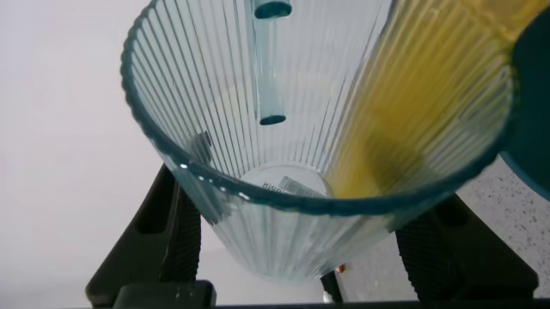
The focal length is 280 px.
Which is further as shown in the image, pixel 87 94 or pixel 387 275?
pixel 387 275

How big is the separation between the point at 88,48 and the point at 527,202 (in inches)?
21.69

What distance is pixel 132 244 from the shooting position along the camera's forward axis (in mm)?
70

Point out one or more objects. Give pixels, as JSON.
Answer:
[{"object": "cup", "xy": [284, 154]}]

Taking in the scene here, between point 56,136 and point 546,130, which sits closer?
point 546,130

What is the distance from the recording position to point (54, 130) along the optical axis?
0.462m

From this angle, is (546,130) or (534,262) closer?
(546,130)

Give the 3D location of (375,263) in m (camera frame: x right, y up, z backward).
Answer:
(0.234, -0.244, -0.614)

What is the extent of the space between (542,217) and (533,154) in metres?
0.111

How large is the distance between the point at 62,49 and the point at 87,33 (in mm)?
46

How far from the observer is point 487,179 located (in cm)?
28.8

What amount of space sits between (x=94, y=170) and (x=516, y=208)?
61.9 centimetres

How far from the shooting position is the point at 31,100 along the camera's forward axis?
0.428m

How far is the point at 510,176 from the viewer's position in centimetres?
26.3

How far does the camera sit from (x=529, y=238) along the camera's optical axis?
255 millimetres

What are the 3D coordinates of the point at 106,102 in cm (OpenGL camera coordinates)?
(-26.5, 8.3, -44.6)

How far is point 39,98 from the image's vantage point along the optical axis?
427 millimetres

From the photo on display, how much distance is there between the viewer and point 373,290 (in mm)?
656
